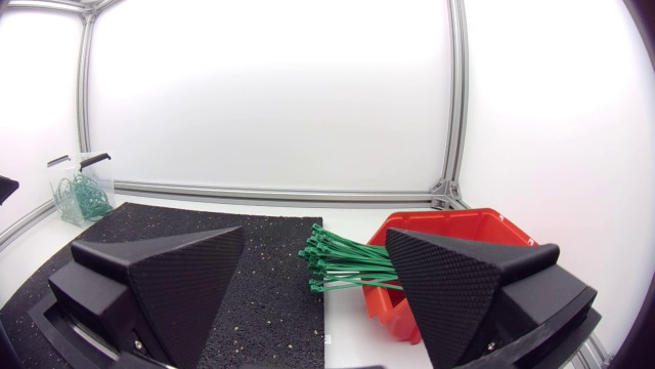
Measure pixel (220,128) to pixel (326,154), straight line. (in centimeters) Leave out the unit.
30.6
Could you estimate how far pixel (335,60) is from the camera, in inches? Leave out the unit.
21.8
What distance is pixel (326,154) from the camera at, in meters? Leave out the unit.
0.624
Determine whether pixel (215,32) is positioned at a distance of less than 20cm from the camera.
nope
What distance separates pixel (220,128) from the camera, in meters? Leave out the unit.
0.604
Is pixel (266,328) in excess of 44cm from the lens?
nope
